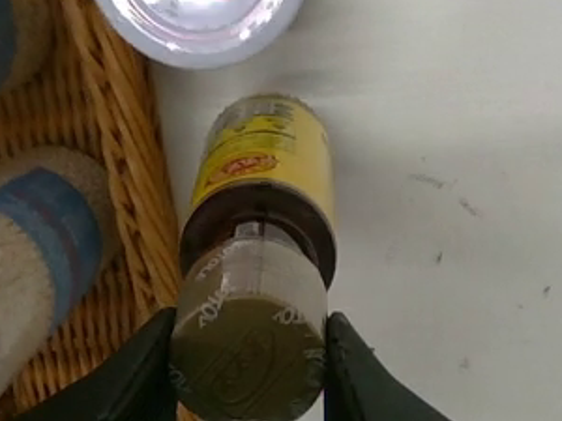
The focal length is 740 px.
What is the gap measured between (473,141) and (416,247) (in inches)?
2.06

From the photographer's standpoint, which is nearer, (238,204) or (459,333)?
(238,204)

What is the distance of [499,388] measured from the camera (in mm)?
345

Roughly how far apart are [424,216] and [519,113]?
58 millimetres

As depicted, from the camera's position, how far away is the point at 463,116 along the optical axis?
0.996 ft

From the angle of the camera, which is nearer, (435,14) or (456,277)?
(435,14)

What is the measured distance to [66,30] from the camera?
29.4 centimetres

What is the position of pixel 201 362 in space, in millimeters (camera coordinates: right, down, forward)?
(-14, 28, 133)

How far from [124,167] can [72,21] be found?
0.051 m

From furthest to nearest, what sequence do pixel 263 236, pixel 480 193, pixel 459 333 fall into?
pixel 459 333, pixel 480 193, pixel 263 236

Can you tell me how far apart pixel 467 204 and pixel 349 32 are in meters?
0.089

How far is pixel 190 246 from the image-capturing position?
16.7cm

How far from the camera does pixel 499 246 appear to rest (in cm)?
32.2

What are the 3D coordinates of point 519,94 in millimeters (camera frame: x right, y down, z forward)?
(97, -47, 300)

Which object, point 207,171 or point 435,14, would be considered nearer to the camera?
point 207,171

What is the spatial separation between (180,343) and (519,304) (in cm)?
23.6

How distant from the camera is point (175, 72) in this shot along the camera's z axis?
0.303 metres

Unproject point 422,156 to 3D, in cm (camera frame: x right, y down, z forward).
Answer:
(5.9, -2.3, 31.0)

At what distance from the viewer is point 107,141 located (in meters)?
0.252

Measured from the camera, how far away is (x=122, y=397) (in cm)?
9.8

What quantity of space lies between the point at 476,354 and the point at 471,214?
0.070 metres

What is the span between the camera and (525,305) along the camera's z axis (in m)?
0.331

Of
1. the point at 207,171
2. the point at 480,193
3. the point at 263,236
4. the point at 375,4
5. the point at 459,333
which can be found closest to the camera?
the point at 263,236
